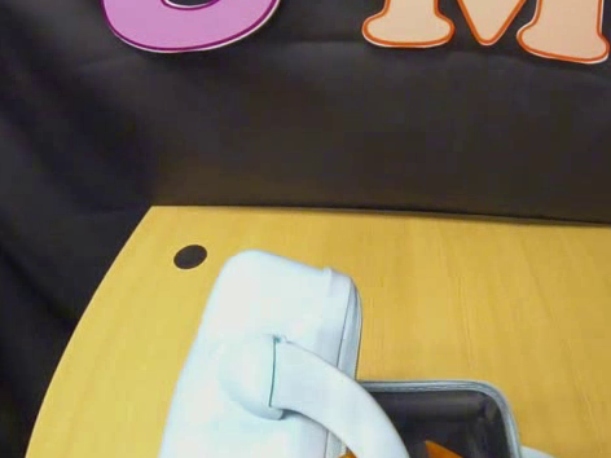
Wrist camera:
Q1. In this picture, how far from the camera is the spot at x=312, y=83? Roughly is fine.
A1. That's 0.53 m.

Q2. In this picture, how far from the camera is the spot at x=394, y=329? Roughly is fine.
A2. That's 0.49 m.

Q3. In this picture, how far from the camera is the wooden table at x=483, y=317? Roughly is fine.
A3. That's 0.49 m.

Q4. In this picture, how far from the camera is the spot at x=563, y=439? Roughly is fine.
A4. That's 0.33 m.

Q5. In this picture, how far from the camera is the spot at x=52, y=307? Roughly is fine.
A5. That's 0.87 m.

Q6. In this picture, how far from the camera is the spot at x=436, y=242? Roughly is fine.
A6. That's 0.61 m.

